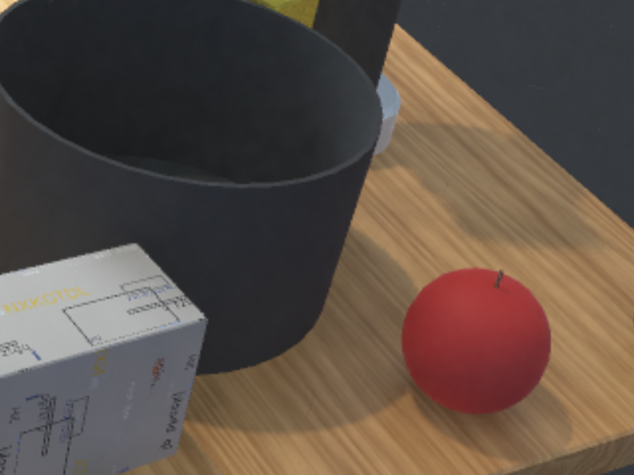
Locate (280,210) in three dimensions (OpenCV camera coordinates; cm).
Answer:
(-1.7, -1.2, 67.6)

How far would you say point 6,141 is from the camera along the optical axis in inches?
26.80

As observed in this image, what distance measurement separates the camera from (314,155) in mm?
820

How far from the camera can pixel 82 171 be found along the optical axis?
0.656 m

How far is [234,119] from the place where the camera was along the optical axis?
848 millimetres

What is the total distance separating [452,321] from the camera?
0.707m

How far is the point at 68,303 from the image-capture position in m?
0.615

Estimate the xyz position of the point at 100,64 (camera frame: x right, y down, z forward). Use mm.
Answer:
(-121, -97, 821)

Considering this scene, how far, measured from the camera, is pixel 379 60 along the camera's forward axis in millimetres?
907

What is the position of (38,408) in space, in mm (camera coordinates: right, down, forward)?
(-113, 70, 594)

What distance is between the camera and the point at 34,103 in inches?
31.63

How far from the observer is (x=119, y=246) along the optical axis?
26.46 inches
